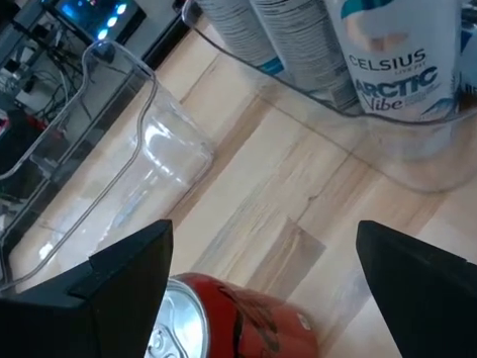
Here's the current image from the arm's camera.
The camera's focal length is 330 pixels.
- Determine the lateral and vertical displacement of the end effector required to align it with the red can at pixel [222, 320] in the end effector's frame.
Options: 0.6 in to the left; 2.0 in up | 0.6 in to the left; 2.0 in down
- 0.6 in to the left; 2.0 in down
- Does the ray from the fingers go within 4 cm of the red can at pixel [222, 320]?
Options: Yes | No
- No
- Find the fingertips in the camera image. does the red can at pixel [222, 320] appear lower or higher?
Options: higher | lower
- lower
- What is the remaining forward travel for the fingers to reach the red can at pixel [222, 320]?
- 0.6 in
